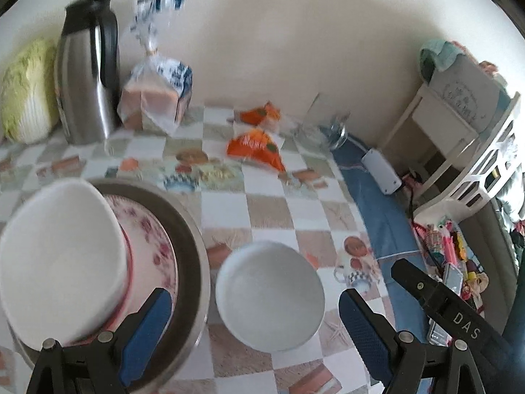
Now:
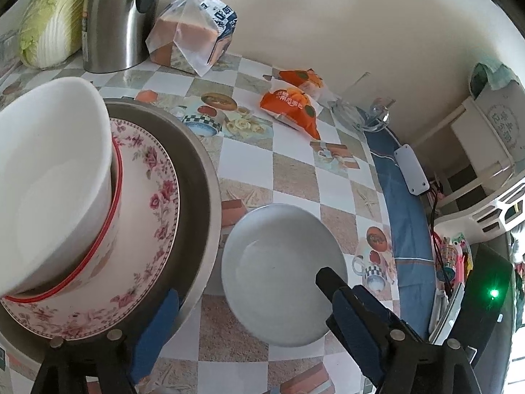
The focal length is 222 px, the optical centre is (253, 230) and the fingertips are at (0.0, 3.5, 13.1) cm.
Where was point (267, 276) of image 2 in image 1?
[258, 300]
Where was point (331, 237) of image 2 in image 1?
[302, 259]
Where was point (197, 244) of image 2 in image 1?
[194, 288]
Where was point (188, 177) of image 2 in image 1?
[178, 233]
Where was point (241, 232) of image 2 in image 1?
[228, 270]
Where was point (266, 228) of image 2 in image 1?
[250, 263]
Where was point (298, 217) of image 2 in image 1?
[272, 249]
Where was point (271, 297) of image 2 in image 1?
[263, 316]
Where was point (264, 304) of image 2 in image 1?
[260, 322]
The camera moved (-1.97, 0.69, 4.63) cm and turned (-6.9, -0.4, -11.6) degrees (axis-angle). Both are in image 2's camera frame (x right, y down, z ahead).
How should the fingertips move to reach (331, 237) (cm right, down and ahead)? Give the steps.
Same point in image 1: (302, 259)
Lens distortion: small
Corrected for the turn = (302, 259) rotated by (6.9, 0.4, 11.6) degrees = (299, 242)
Parallax in x = 299 − 331 = -32 px
Pixels from centre = 299 − 253 = 46 px
Depth = (focal length × move right − pixels from centre × move ahead) / parallax = (222 × (-1.97) − 46 × 4.63) / (-32) = (-437.34 − 212.98) / (-32) = -650.32 / (-32) = 20.3 cm
Right of the camera ≈ 7.4 cm
Down from the camera ≈ 0.7 cm
From the fingertips = (right, down, depth) − fingertips = (7.4, 0.7, 20.3) − (0.0, 3.5, 13.1) = (7.4, -2.8, 7.2) cm
Would closing now pinch that exact spot? no
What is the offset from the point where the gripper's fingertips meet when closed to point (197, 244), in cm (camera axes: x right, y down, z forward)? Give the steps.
Same point in image 1: (194, 288)
Lens distortion: small
Corrected for the turn = (194, 288) rotated by (6.9, 0.4, 11.6) degrees = (189, 248)
Parallax in x = 189 − 197 = -8 px, too small to triangulate
Estimated depth ≈ 14.0 cm
Right of the camera = (x − centre x) × depth / focal length = (197 − 253) × 14.0 / 222 = -3.5 cm
Down from the camera = (y − centre y) × depth / focal length = (244 − 230) × 14.0 / 222 = 0.9 cm
From the fingertips = (right, down, depth) − fingertips = (-3.5, 0.9, 14.0) − (0.0, 3.5, 13.1) = (-3.5, -2.6, 0.9) cm
Would closing now pinch that exact spot? no
